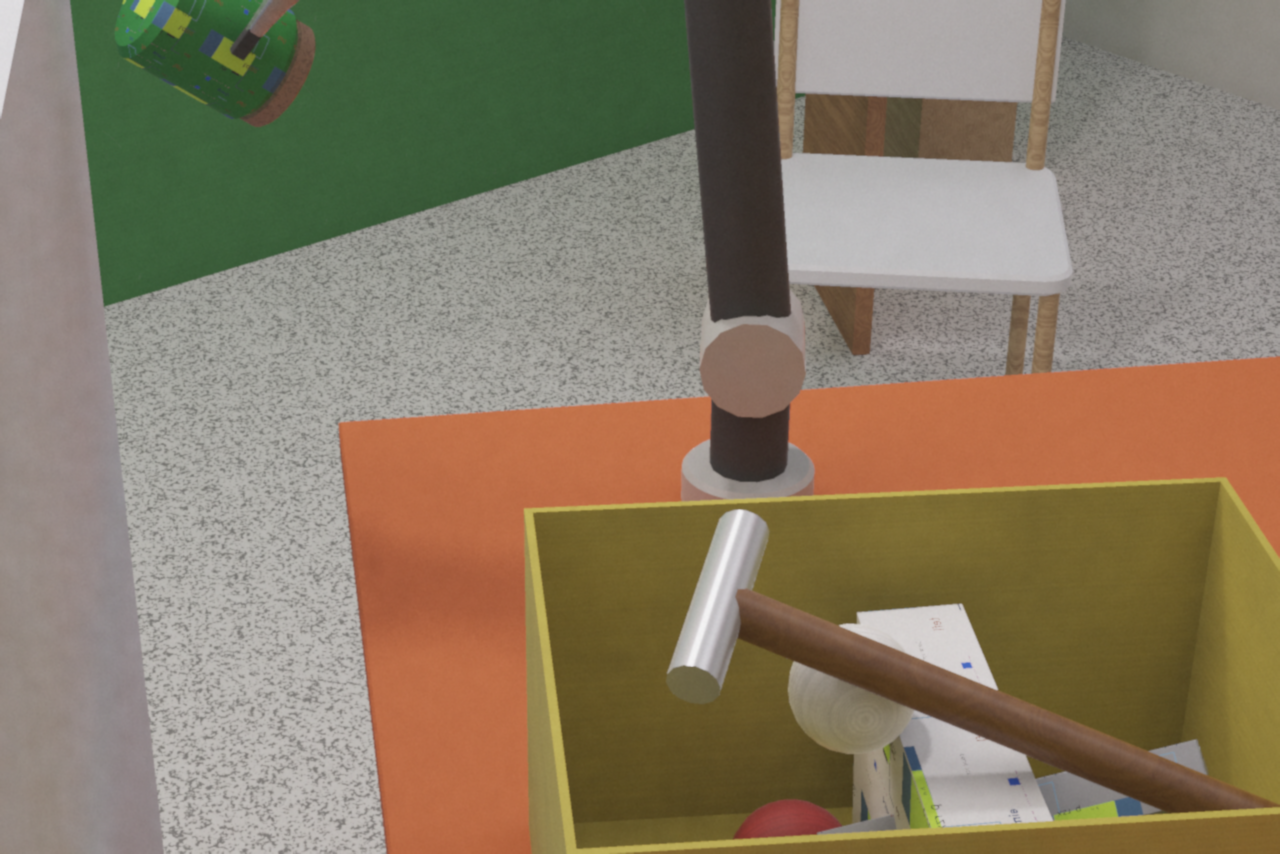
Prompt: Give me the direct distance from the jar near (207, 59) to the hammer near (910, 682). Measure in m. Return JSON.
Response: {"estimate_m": 0.68}

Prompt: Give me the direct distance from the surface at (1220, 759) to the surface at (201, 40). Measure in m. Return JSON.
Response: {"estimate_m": 0.79}

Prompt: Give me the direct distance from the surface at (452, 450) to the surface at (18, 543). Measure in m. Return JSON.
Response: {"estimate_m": 0.70}

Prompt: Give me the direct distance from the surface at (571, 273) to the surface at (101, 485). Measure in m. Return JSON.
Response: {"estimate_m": 2.64}

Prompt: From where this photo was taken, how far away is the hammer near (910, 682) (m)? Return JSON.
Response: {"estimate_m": 1.13}

